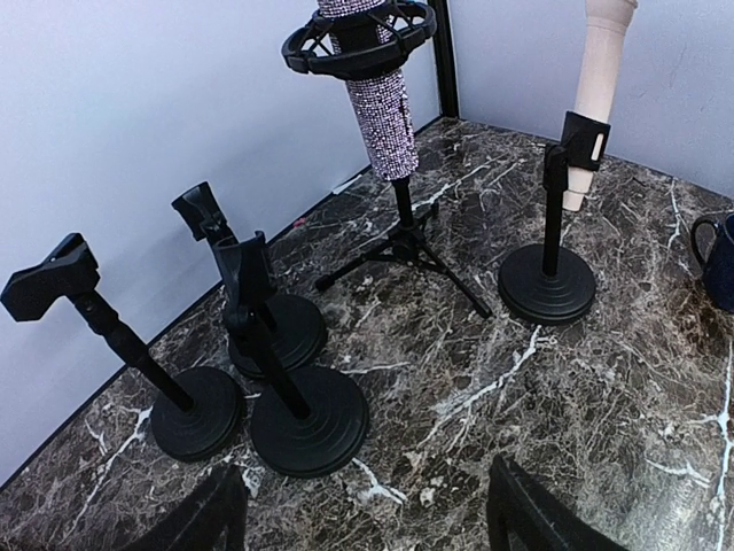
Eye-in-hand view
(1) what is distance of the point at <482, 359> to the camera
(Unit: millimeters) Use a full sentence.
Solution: Looking through the camera, the point at <482, 359> is about 359 millimeters away.
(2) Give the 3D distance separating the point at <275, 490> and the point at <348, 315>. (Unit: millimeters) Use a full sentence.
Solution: Taking depth into account, the point at <275, 490> and the point at <348, 315> are 203 millimeters apart.
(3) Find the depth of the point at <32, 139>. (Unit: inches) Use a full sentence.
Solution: Looking through the camera, the point at <32, 139> is about 11.5 inches away.
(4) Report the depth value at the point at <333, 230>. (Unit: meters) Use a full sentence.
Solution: Looking through the camera, the point at <333, 230> is about 0.553 meters away.
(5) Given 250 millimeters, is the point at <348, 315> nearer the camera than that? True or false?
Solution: False
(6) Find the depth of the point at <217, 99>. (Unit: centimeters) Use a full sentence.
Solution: From the viewpoint of this photo, the point at <217, 99> is 43.9 centimeters away.
